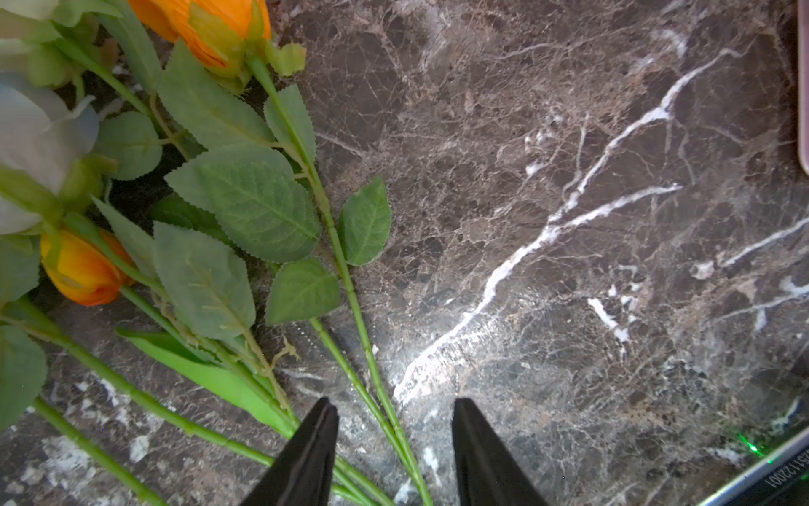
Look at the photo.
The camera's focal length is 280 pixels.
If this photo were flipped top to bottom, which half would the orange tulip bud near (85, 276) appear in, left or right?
Left
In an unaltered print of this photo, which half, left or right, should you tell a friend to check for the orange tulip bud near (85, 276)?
Left
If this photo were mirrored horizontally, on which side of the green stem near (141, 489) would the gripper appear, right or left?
Left
